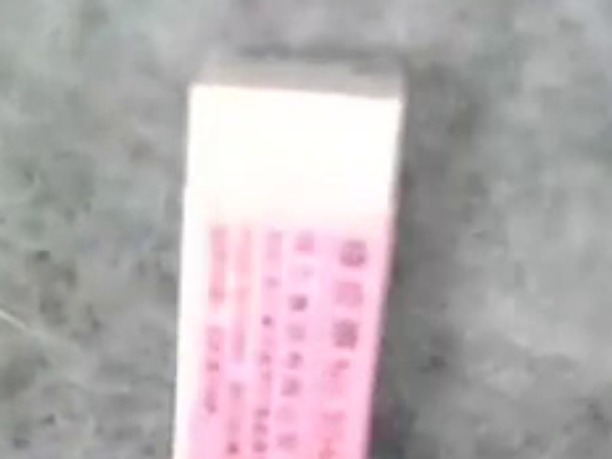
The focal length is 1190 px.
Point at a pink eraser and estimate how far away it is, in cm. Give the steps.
Position in the image: (286, 344)
Endpoints: (176, 395), (371, 409)
Span in the image = sqrt((371 - 176)**2 + (409 - 395)**2) = 196 px
Physical span ~ 1.7 cm
Depth = focal length * physical span / span in the image = 1190 * 1.7 / 196 = 10.3 cm
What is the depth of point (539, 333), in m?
0.112
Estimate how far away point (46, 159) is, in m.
0.106
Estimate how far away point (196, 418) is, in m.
0.102
